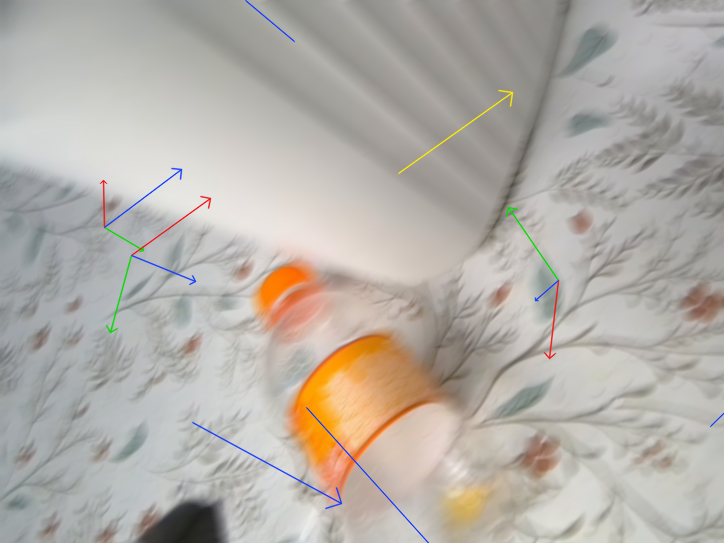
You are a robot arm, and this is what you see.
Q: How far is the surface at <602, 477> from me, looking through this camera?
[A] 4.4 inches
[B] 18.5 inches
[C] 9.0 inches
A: C
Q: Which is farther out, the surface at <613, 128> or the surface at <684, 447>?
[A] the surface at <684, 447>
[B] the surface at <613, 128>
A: B
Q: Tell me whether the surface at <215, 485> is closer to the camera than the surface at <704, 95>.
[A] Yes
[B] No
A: B
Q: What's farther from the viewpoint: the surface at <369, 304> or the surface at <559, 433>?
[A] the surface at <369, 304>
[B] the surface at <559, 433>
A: A
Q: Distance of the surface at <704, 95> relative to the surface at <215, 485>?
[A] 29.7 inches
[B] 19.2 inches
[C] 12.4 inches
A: C
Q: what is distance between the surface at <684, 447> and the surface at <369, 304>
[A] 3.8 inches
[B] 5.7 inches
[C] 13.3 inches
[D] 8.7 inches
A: B
